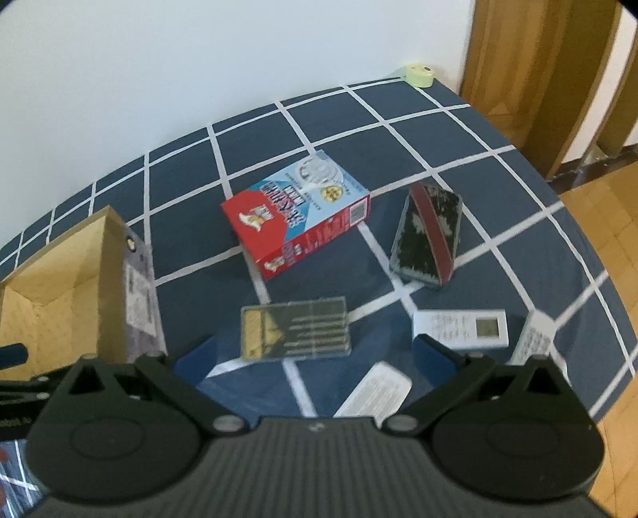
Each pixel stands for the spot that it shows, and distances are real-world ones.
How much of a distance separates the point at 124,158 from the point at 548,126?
70.62 inches

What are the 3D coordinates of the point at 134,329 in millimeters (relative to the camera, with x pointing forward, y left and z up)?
(302, 216, -75)

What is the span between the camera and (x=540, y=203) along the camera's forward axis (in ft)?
1.284

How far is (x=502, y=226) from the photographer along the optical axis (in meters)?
0.377

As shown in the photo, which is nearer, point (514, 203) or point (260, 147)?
point (514, 203)

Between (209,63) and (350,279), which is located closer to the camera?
(350,279)

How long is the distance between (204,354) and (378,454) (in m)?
0.085

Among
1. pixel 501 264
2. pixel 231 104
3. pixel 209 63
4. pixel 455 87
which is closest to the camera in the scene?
pixel 501 264

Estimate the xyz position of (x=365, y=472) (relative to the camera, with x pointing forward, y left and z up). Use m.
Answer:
(0.042, -0.009, -0.036)

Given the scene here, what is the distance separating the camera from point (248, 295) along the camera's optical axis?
36.7 cm

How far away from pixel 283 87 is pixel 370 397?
599 mm

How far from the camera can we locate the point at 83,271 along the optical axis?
39.1cm

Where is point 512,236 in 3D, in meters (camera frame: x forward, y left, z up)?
(0.366, -0.291, 0.044)

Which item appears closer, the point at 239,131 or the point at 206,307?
the point at 206,307

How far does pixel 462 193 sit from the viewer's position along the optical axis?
410mm

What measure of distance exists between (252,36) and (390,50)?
0.313 metres

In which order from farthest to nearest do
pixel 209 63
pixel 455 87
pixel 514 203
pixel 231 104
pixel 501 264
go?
1. pixel 455 87
2. pixel 231 104
3. pixel 209 63
4. pixel 514 203
5. pixel 501 264

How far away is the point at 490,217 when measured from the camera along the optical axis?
0.385 metres

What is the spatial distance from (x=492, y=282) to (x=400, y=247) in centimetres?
13.7

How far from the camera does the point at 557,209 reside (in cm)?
38.2

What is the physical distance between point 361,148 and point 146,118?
445mm

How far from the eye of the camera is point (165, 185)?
0.491 meters

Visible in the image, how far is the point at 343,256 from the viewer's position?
0.380 meters
